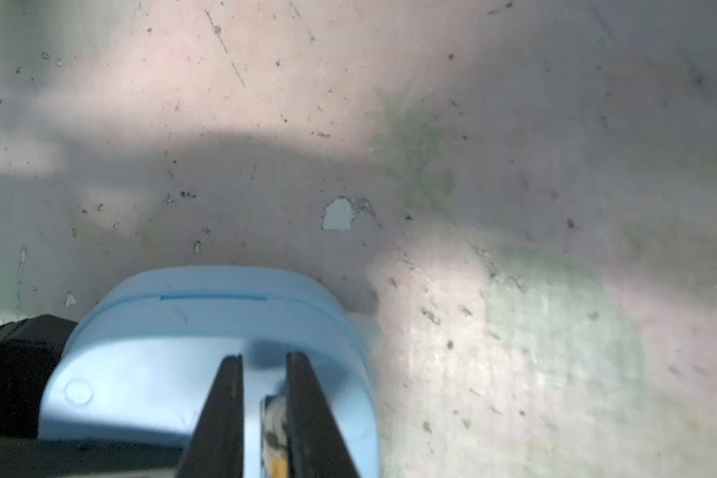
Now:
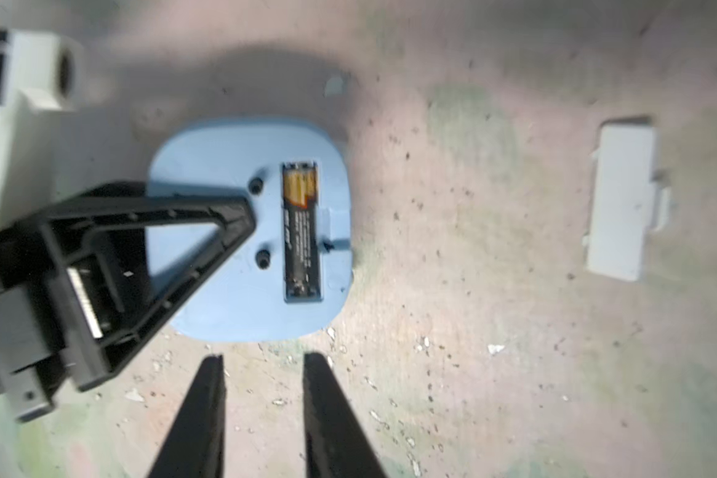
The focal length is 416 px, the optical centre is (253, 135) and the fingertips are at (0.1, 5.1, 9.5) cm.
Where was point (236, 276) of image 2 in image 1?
out of view
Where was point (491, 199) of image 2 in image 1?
[590, 444]
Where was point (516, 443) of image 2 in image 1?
out of view
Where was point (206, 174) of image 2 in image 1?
[133, 405]
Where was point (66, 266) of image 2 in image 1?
out of view
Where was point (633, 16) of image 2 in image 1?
out of view
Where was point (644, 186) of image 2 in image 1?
out of view
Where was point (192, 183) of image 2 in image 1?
[110, 422]
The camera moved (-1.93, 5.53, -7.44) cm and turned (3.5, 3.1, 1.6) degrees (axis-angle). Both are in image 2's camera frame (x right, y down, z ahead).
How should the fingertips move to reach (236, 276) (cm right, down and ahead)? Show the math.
Same point in image 1: out of view, so can't triangulate
Depth by eye: about 18.0 cm
Right of the camera: about -0.8 cm
Down from the camera: about 5.7 cm
Offset = (right, down, depth) - fingertips = (-0.8, 5.7, 18.0) - (0.1, 5.1, 9.5) = (-0.9, 0.6, 8.5) cm
Between the fingers? no
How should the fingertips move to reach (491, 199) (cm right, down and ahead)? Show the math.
Same point in image 1: (590, 444)
Lens distortion: small
Without the rotation = (590, 444) rotated by (-3.5, -3.1, -1.6) degrees = (578, 461)
Disparity in y = 461 - 199 = 262 px
Pixels from centre = 461 - 135 = 326 px
Depth = (focal length * move down - pixels from centre * move ahead) / disparity = (416 * 5.53 - 326 * (-7.44)) / 262 = (2300.48 - (-2425.44)) / 262 = 4725.92 / 262 = 18.0 cm
Right of the camera: about 10.2 cm
Down from the camera: about 2.6 cm
Offset = (right, down, depth) - fingertips = (10.2, 2.6, 18.0) - (0.1, 5.1, 9.5) = (10.1, -2.5, 8.5) cm
Between the fingers? no
